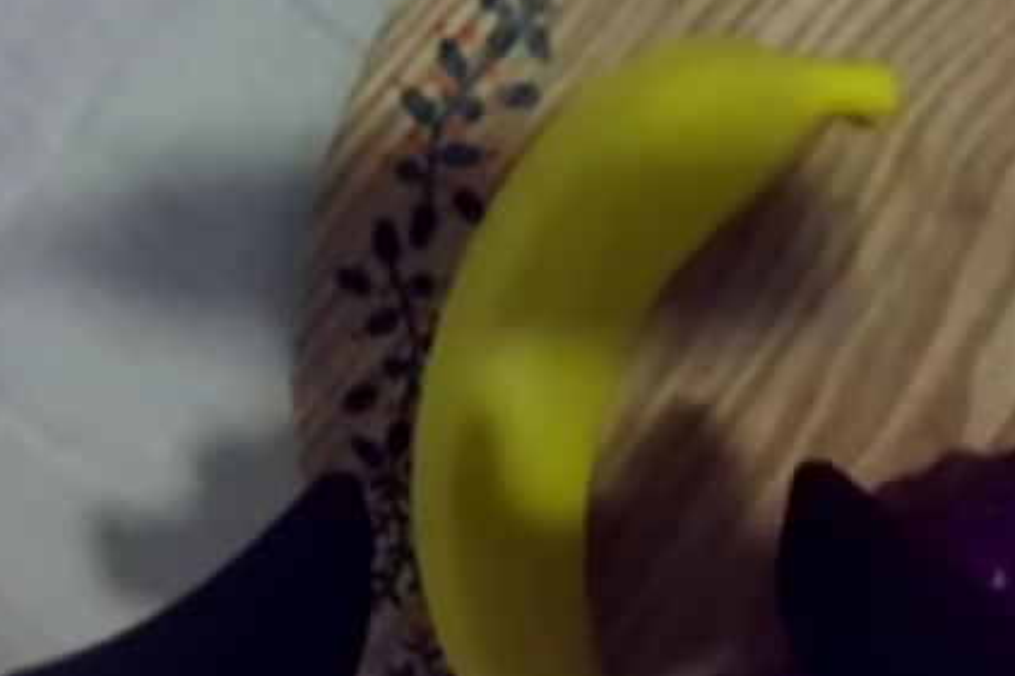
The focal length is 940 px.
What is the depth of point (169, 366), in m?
0.20
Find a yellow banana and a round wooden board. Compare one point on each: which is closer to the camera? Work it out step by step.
Yellow banana: pixel (573, 347), depth: about 15.8 cm
Round wooden board: pixel (956, 227), depth: about 19.1 cm
Depths: 15.8 < 19.1
Closer: yellow banana
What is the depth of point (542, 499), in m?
0.16
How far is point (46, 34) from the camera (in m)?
0.19
